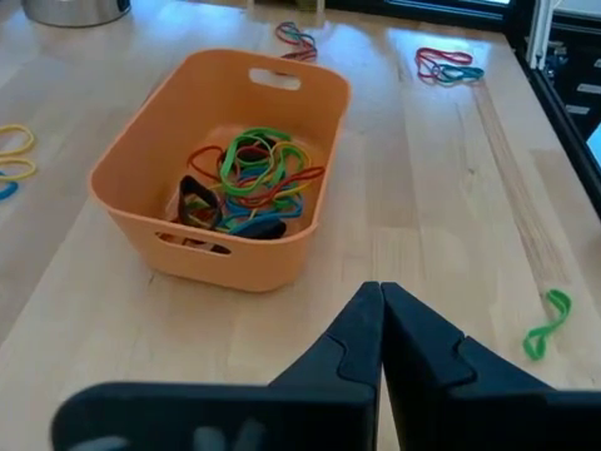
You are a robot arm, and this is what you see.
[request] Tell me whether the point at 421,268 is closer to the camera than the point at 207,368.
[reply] no
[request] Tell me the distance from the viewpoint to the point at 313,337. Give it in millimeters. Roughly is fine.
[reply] ~278 millimeters
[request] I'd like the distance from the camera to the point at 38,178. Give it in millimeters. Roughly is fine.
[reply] ~356 millimeters
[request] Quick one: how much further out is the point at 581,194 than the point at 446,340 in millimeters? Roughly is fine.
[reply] ~323 millimeters
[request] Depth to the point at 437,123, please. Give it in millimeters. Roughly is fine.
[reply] ~454 millimeters
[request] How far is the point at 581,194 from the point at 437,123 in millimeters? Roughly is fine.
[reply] ~168 millimeters
